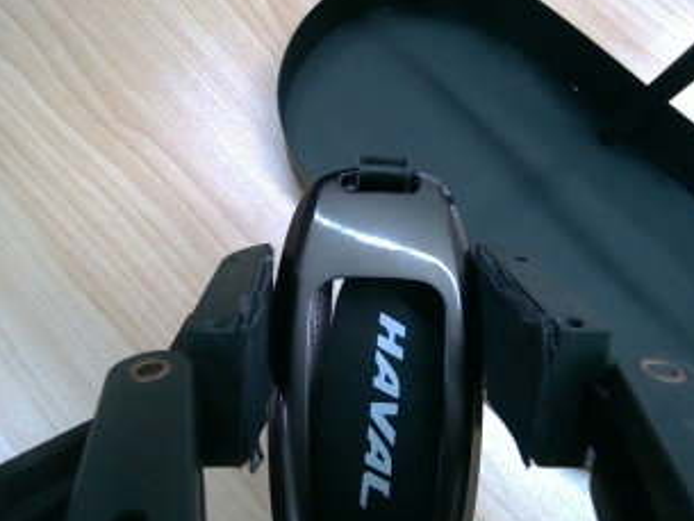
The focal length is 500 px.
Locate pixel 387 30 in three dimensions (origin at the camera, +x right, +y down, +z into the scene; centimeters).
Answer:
(2.3, -13.1, 28.0)

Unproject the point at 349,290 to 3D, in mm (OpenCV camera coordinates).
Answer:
(0, 5, 88)

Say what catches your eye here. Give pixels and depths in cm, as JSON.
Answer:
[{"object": "glossy black car key fob", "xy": [378, 358], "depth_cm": 8.6}, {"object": "black oval tray", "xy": [554, 153], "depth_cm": 26.5}]

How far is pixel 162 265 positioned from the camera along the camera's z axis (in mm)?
241

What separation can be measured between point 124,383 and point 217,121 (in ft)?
0.726

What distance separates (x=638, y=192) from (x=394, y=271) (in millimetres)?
228

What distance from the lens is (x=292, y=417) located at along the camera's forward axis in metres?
0.085

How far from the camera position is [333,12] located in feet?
0.875

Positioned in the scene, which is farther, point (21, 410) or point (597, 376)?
point (21, 410)

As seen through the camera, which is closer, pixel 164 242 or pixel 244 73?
pixel 164 242

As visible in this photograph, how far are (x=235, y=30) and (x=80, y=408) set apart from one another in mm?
214

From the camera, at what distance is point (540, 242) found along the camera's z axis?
25.2cm

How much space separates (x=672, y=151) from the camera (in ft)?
0.843

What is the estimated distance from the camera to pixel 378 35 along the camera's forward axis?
10.97 inches

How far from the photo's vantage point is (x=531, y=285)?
0.081m

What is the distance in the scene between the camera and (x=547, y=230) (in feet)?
0.832

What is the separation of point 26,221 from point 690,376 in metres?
0.275
